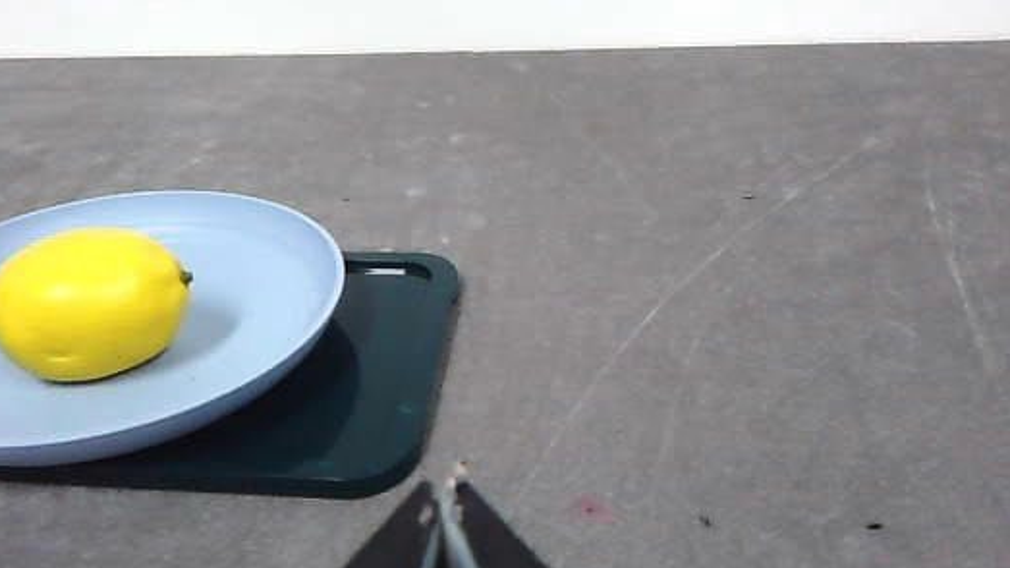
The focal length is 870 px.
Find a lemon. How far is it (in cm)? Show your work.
Location: (85, 304)
Endpoints: (83, 228), (83, 379)
Apparent span = 379 - 228 = 151 px
Physical span: about 5.9 cm
Distance from the camera = focal length * physical span / apparent span = 870 * 5.9 / 151 = 34.0 cm
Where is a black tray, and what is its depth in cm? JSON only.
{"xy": [338, 429], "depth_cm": 32.6}
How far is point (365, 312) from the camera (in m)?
0.397
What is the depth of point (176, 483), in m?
0.309
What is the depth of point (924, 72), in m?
0.645
